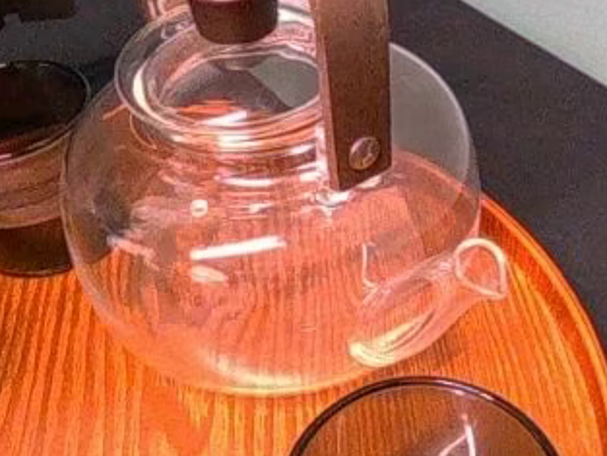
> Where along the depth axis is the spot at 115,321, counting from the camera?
roughly 0.255 meters
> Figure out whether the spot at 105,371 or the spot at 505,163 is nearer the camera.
the spot at 105,371
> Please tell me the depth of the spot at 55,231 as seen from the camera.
roughly 0.307 meters
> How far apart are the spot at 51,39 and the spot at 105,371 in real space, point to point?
roughly 0.269 meters
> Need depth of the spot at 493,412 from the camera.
roughly 0.178 meters
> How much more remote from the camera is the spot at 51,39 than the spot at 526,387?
roughly 0.230 meters
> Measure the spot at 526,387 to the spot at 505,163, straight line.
roughly 0.128 meters
